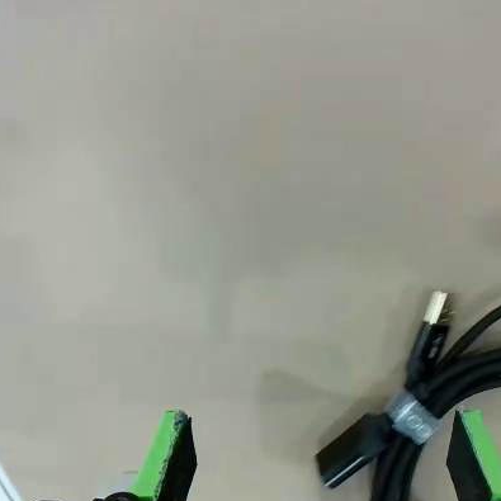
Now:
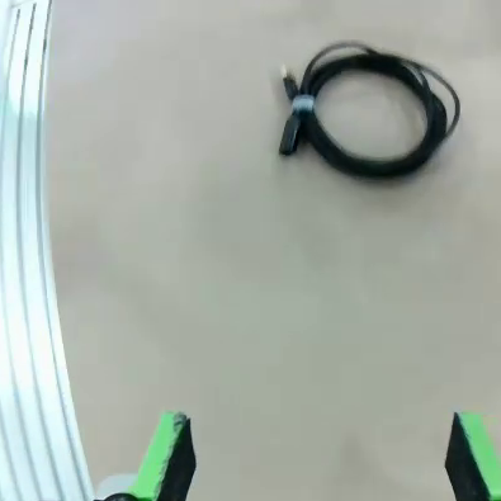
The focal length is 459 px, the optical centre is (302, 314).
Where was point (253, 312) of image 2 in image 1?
[194, 303]
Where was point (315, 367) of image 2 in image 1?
[325, 372]
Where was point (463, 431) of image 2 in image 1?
on the gripper
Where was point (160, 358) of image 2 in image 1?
[85, 407]
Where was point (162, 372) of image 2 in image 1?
[96, 426]
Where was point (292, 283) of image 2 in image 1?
[247, 232]
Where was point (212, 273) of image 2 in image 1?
[112, 254]
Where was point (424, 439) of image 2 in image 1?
out of view
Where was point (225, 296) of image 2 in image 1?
[142, 287]
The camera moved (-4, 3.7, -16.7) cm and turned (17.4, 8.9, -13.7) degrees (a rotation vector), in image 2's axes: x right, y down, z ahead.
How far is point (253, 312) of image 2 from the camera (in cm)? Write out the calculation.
Match in image 1: (194, 303)
Lens distortion: small
Without the rotation = (194, 303) rotated by (-17.4, -8.9, 13.7) degrees = (99, 411)
Disparity in x = 99 - 253 = -154 px
Pixels from centre = 99 - 302 = -203 px
Depth = (focal length * move right - pixels from centre * move ahead) / disparity = (459 * (-4) - (-203) * (-16.7)) / (-154) = (-1836 - 3390.1) / (-154) = -5226.1 / (-154) = 33.9 cm
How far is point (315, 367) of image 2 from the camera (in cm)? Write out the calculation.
Match in image 1: (325, 372)
Lens distortion: small
Without the rotation = (325, 372) rotated by (-17.4, -8.9, 13.7) degrees = (219, 519)
Disparity in y = 519 - 367 = 152 px
Pixels from centre = 519 - 314 = 205 px
Depth = (focal length * move down - pixels from centre * move ahead) / disparity = (459 * 3.7 - 205 * (-16.7)) / 152 = (1698.3 - (-3423.5)) / 152 = 5121.8 / 152 = 33.7 cm
